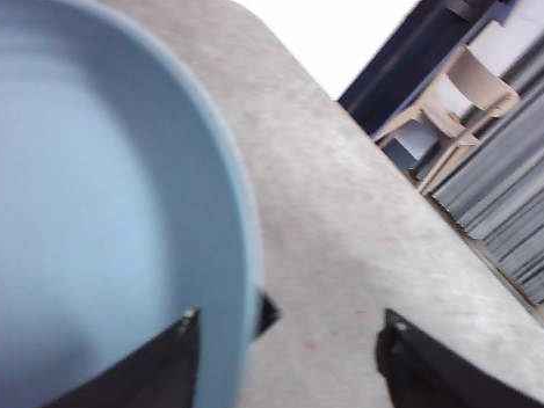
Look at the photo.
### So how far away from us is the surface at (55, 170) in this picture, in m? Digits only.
0.220

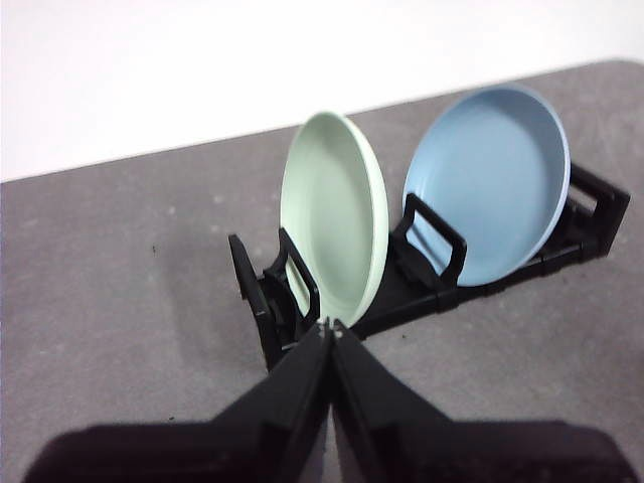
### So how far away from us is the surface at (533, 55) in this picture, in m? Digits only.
0.952

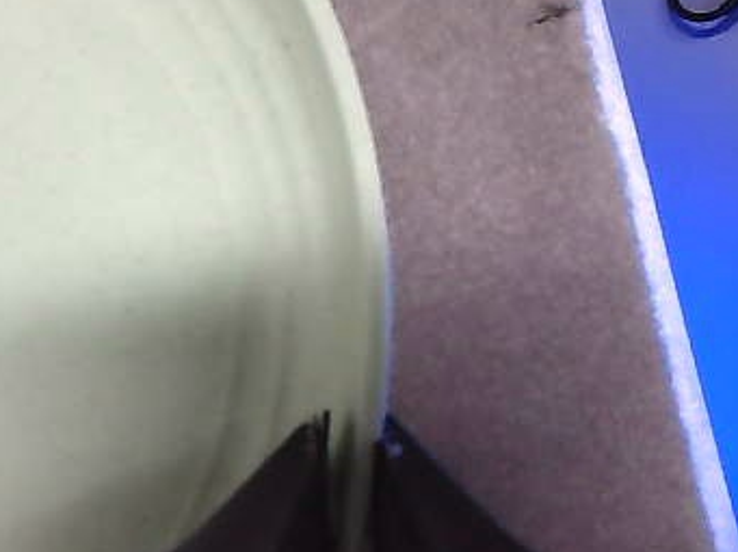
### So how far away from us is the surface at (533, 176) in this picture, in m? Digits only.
0.232

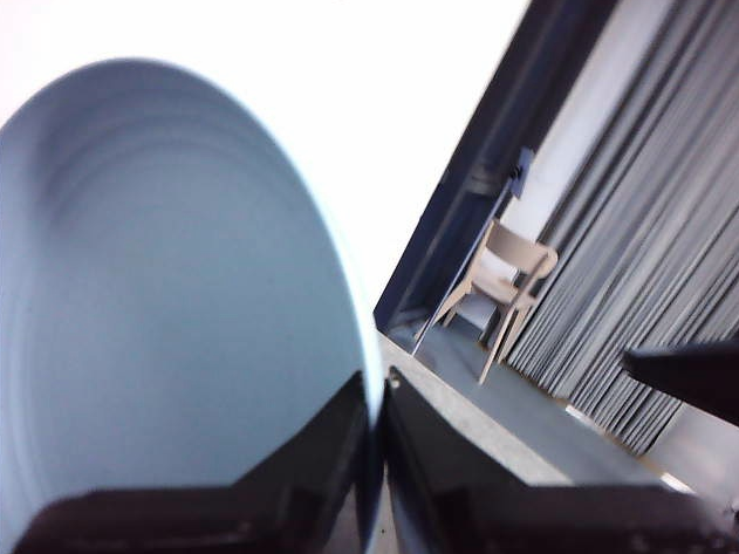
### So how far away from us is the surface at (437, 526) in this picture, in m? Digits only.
0.071

